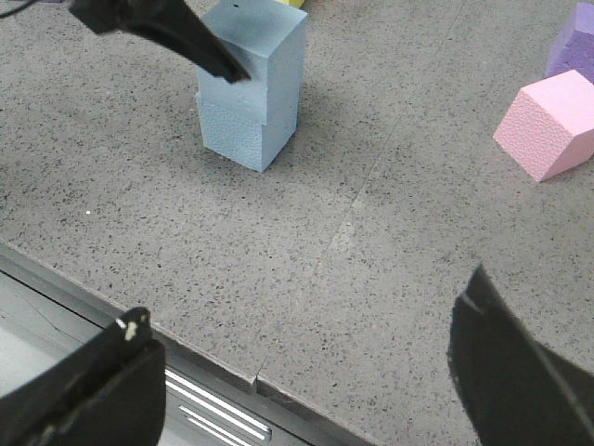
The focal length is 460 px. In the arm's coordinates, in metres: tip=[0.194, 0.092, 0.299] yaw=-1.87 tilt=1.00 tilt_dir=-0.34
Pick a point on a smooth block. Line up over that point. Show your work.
Smooth block: at (252, 143)
Going straight down, the gripper lands: below the picture
Offset right in the picture: about -0.029 m
Offset up in the picture: about 0.217 m
Picture right, in the arm's axes = (cos(yaw), sin(yaw)) = (cos(-1.87), sin(-1.87)) = (-0.295, -0.956)
Picture up, in the arm's axes = (-sin(yaw), cos(yaw)) = (0.956, -0.295)
Move = offset right * picture right + offset up * picture up = -0.029 * (-0.295, -0.956) + 0.217 * (0.956, -0.295) = (0.216, -0.036) m
Goal = tip + move = (0.194, 0.092) + (0.216, -0.036) = (0.410, 0.056) m
Distance to move = sqrt(0.216^2 + (-0.036)^2) = 0.219 m
Lined up to begin with (within 0.02 m)? 0.219 >= 0.02, so no
